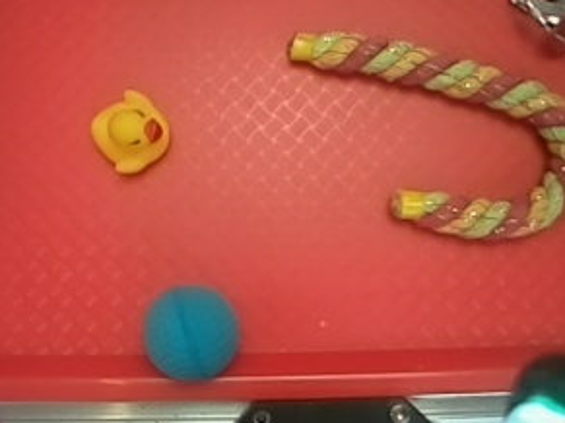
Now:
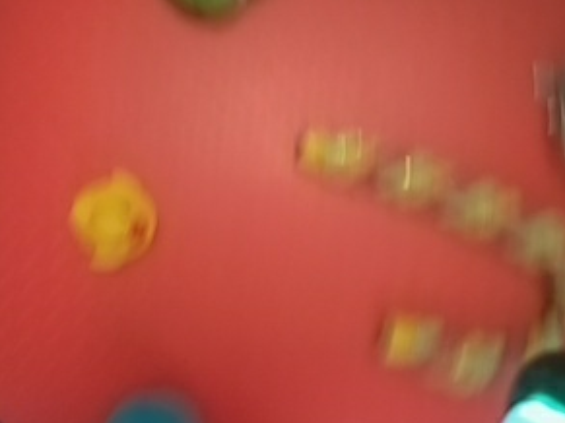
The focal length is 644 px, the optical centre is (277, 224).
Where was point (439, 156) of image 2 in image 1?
[419, 44]
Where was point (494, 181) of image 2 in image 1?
[473, 61]
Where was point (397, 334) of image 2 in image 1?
[406, 209]
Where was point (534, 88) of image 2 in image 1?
out of view
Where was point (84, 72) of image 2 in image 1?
[91, 16]
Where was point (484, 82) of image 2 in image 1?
out of view
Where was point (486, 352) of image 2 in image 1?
[493, 213]
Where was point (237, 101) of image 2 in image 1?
[231, 23]
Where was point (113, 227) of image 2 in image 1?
[131, 137]
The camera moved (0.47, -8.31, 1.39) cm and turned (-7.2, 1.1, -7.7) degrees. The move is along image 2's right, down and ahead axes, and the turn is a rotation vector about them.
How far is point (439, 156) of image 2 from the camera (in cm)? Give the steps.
Match in image 1: (419, 44)
Lens distortion: small
Corrected for the turn = (419, 44) rotated by (7.2, -1.1, 7.7) degrees = (441, -25)
Shift in y = -25 - 156 = -181 px
Pixels from centre = -25 - 224 = -249 px
Depth = (focal length * move down - pixels from centre * move ahead) / shift = (644 * (-8.31) - (-249) * 1.39) / (-181) = (-5351.64 - (-346.11)) / (-181) = -5005.53 / (-181) = 27.7 cm
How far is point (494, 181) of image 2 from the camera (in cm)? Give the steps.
Match in image 1: (473, 61)
Lens distortion: small
Corrected for the turn = (473, 61) rotated by (7.2, -1.1, 7.7) degrees = (493, 2)
Shift in y = 2 - 181 = -179 px
Pixels from centre = 2 - 224 = -222 px
Depth = (focal length * move down - pixels from centre * move ahead) / shift = (644 * (-8.31) - (-222) * 1.39) / (-179) = (-5351.64 - (-308.58)) / (-179) = -5043.06 / (-179) = 28.2 cm
